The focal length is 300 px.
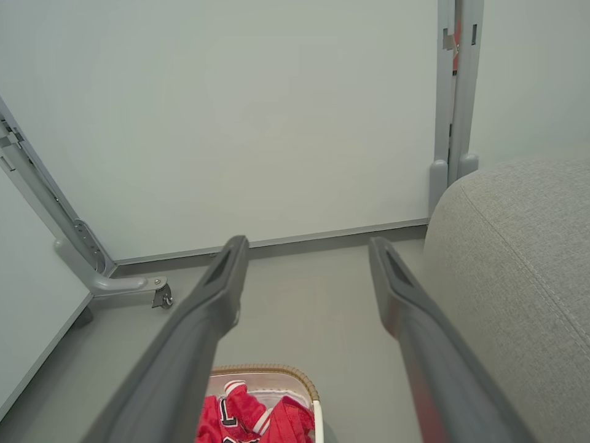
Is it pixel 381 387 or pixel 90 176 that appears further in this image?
pixel 90 176

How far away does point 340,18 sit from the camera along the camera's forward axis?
56.0 centimetres

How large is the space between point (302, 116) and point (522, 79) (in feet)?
1.494

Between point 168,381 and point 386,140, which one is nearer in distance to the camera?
point 168,381

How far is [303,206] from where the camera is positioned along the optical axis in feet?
2.576

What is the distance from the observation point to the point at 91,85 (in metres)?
0.645

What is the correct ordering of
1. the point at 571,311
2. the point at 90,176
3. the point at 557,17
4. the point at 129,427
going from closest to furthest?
1. the point at 129,427
2. the point at 571,311
3. the point at 557,17
4. the point at 90,176

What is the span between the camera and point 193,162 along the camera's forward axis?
2.413 ft

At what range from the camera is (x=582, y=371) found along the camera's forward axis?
209 mm

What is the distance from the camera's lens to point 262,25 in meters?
0.571

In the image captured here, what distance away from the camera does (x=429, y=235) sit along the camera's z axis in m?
0.488

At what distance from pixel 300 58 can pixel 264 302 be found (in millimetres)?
562

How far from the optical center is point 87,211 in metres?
0.833

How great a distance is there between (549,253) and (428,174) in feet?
1.540

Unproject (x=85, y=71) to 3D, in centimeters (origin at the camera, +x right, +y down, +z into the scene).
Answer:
(-44.6, -31.9, 63.0)

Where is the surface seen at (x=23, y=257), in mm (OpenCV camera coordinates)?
(-597, 79, 649)

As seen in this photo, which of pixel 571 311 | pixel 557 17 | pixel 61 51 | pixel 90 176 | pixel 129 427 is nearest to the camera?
pixel 129 427

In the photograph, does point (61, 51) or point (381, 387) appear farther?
point (61, 51)

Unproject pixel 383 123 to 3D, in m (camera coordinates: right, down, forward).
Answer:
(0.195, -0.214, 0.661)

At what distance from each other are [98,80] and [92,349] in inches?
25.50

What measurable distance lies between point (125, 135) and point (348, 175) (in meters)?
0.535

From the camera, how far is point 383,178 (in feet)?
2.391

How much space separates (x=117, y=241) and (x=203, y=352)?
3.124 ft
